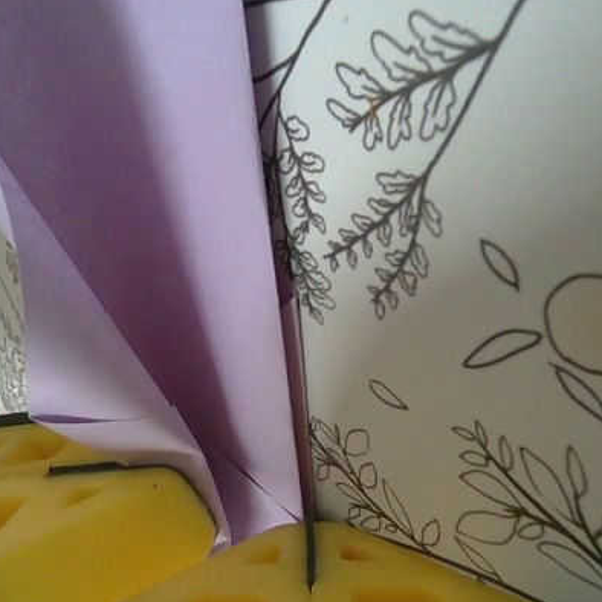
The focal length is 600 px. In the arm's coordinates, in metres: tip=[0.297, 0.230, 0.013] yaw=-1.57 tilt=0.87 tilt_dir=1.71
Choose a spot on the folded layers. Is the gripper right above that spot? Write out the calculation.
Folded layers: at (147, 219)
Going straight down, the gripper lands at: (327, 540)
Gap right in the picture ~ -0.025 m
Gap up in the picture ~ 0.050 m
Picture right, in the arm's axes = (cos(yaw), sin(yaw)) = (cos(-1.57), sin(-1.57)) = (0.001, -1.000)
Picture up, in the arm's axes = (-sin(yaw), cos(yaw)) = (1.000, 0.001)
Move = gap right * picture right + gap up * picture up = -0.025 * (0.001, -1.000) + 0.050 * (1.000, 0.001) = (0.050, 0.025) m
Goal = tip + move = (0.297, 0.230) + (0.050, 0.025) = (0.347, 0.255) m
Distance to move = sqrt(0.050**2 + 0.025**2) = 0.056 m
Lined up (within 0.02 m)? 0.056 >= 0.02, so no
